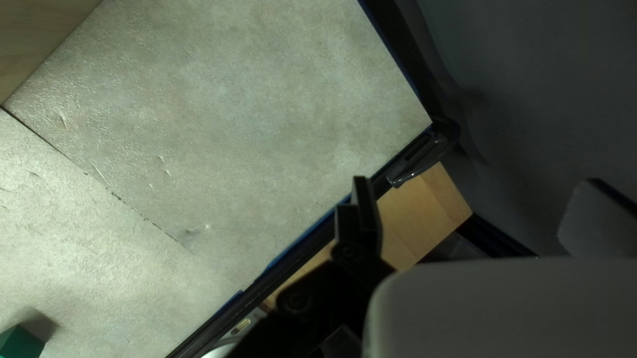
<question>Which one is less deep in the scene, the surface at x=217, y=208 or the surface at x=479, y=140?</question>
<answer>The surface at x=217, y=208</answer>
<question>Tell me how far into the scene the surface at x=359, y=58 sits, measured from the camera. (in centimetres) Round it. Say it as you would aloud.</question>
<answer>Thirty-seven centimetres</answer>
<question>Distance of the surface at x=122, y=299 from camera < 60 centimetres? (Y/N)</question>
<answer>Y</answer>
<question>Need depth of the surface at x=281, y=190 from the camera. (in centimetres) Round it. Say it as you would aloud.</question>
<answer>Forty centimetres</answer>
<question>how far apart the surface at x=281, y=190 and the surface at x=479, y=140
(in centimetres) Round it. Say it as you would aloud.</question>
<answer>Thirty centimetres</answer>
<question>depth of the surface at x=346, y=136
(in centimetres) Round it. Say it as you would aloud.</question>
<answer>Forty centimetres</answer>
